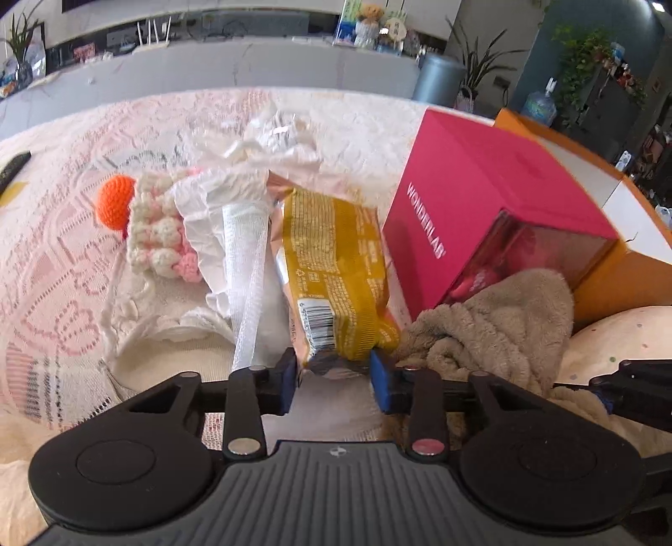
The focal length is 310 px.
What's the depth of the spot at x=394, y=426 in this frame, in cm?
Looks like 16.2 cm.
How far from the camera would you say the spot at x=502, y=161 is, in cm?
It's 15.3 cm away.
Estimate the camera's range to the spot at x=477, y=360. In cm, please.
Roughly 13.7 cm from the viewpoint.
What distance is the spot at x=258, y=186 from the camera at, in cm?
The depth is 17.5 cm.
Depth estimate for the spot at x=118, y=266, please. In cm, please.
19.1 cm from the camera.
What's the depth to the spot at x=211, y=299, in cm?
Looks like 16.6 cm.
